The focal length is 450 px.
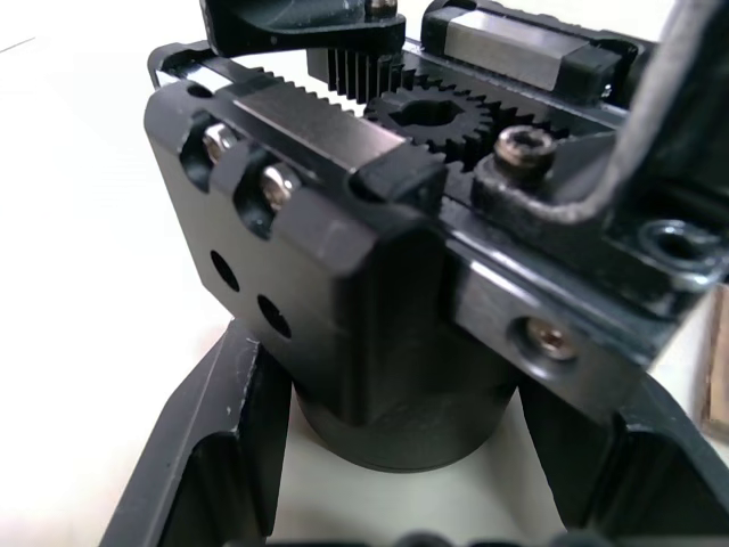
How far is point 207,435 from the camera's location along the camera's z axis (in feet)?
0.188

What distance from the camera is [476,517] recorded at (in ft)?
0.268

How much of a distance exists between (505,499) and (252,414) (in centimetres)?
5.3

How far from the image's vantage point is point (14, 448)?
0.089 metres

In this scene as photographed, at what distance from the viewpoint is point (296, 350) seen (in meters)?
0.059

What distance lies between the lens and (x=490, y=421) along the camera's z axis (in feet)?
0.279

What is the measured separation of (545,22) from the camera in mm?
68

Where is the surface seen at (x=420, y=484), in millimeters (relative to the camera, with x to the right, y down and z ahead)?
(10, 41, 86)

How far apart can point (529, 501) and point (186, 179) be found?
0.265ft

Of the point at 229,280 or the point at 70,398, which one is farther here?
the point at 70,398

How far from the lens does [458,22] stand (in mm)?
68

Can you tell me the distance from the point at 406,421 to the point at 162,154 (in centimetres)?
5.4

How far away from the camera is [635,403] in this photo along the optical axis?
61mm

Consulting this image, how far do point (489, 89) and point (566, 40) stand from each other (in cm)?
1.3

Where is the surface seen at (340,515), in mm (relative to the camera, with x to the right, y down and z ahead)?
(-5, 45, 82)

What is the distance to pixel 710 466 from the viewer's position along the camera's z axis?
0.183 ft

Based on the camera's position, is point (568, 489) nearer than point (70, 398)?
Yes

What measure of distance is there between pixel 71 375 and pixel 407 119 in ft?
0.299

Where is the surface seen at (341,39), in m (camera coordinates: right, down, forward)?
(-0.004, -0.035, 0.068)

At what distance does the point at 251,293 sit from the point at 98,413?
0.059 meters

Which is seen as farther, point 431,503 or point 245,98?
point 431,503
